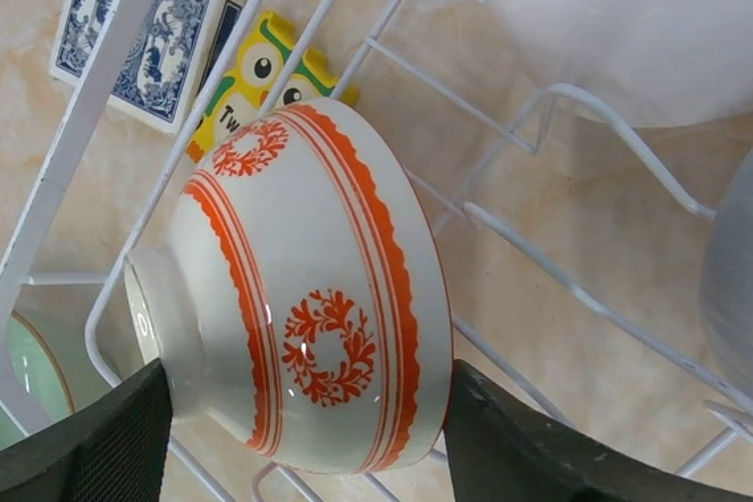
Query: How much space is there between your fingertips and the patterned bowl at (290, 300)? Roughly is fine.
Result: roughly 3 cm
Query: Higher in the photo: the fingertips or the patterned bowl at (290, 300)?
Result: the patterned bowl at (290, 300)
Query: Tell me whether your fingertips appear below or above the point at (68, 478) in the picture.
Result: above
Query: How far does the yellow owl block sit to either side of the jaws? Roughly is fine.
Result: left 2 cm
